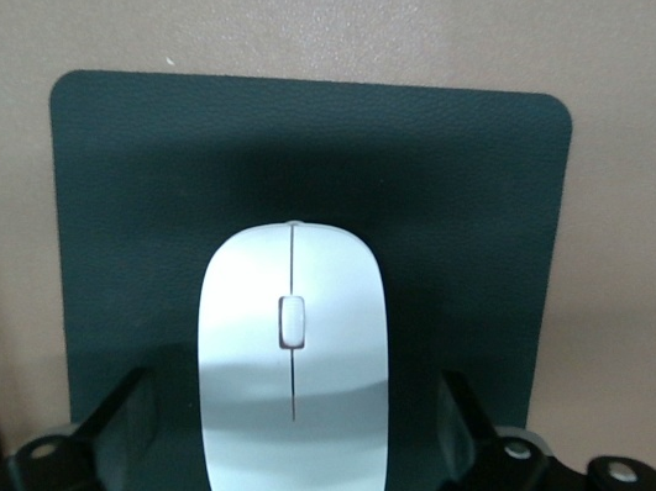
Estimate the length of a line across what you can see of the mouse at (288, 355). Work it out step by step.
Real size ≈ 5.7 cm
Edge pixels: (198, 355), (387, 355)
Apparent size = 387 − 198 = 189 px
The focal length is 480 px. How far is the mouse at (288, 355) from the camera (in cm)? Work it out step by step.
Distance = focal length × real size / apparent size = 480 × 5.7 / 189 = 14.5 cm
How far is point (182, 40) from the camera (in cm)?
14.4
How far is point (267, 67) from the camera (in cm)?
14.6
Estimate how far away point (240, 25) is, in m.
0.143
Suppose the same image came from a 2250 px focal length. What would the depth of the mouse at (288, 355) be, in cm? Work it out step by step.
Distance = focal length × real size / apparent size = 2250 × 5.7 / 189 = 67.9 cm
